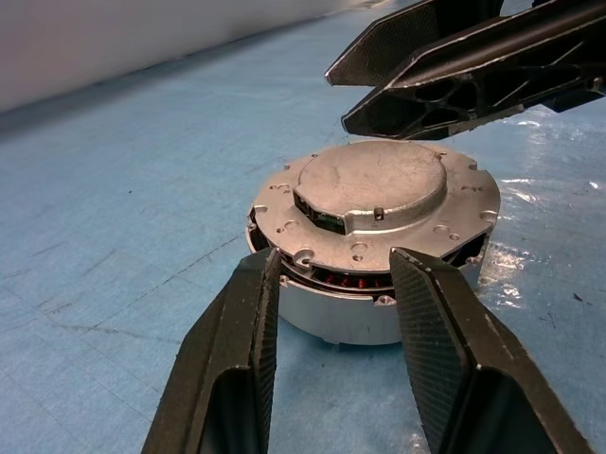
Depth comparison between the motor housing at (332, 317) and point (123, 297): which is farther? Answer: Point (123, 297).
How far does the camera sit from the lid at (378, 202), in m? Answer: About 0.137m.
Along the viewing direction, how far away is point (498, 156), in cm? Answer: About 23.7cm.
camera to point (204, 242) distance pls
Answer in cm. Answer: About 19.6cm.
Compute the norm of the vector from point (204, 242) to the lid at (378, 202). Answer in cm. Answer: About 10.0cm.
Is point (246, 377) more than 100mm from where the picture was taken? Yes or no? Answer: No.
